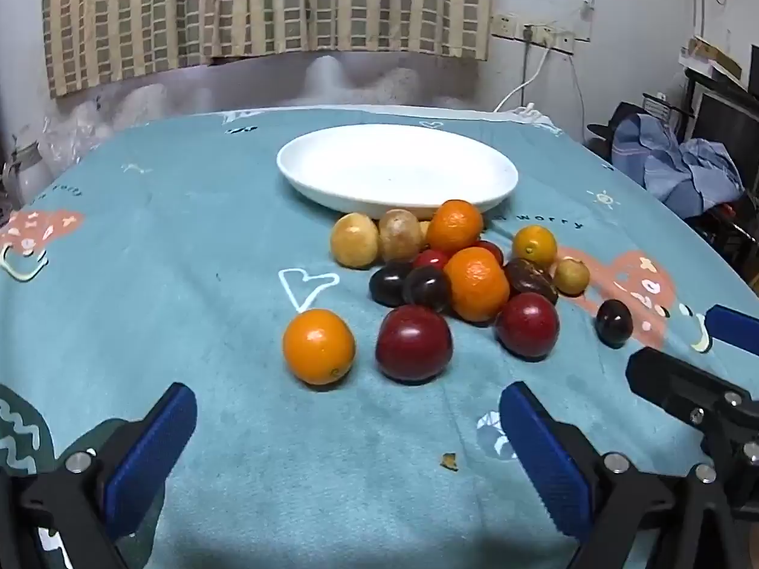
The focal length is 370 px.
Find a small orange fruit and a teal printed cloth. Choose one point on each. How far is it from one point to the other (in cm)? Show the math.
Small orange fruit: pixel (318, 340), depth ≈ 17.7 cm
Teal printed cloth: pixel (308, 523), depth ≈ 12.8 cm
Gap across the image ≈ 7.0 cm
Depth gap = 17.7 − 12.8 = 4.9 cm
Total distance = √(gap across the image² + depth gap²) = √(7.0² + 4.9²) = 8.5 cm
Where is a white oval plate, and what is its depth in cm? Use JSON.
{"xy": [368, 168], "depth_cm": 41.4}
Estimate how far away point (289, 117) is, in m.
0.594
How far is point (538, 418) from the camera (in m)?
0.082
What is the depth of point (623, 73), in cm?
97.7
